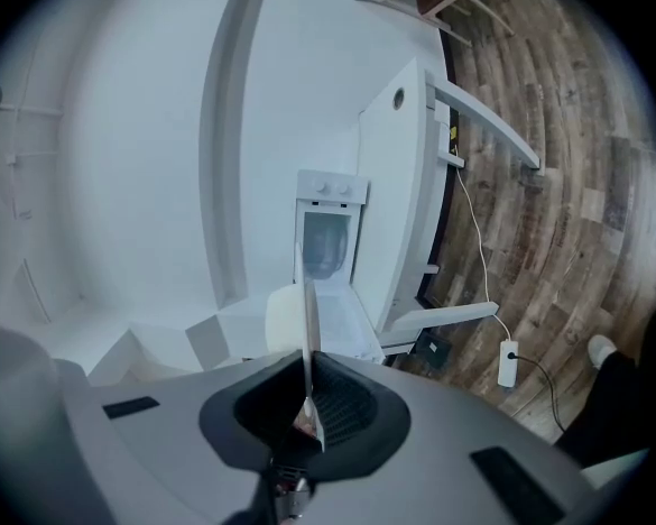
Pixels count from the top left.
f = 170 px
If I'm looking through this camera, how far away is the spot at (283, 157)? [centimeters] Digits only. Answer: 78.0
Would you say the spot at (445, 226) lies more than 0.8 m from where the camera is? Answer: yes
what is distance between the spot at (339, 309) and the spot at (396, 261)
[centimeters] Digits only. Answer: 26.9
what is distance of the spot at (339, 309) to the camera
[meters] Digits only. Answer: 0.583
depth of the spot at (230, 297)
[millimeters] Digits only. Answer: 1005
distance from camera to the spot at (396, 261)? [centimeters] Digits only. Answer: 42.0
